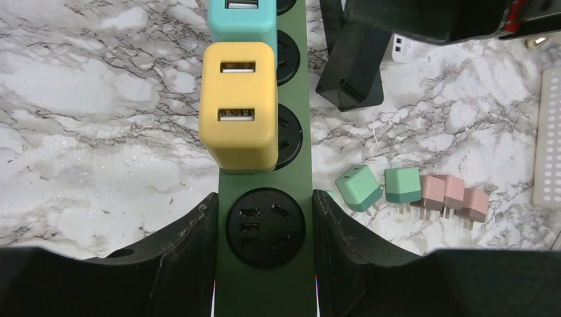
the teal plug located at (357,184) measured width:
1.8 inches
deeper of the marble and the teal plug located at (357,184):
the teal plug
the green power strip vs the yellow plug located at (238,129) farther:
the green power strip
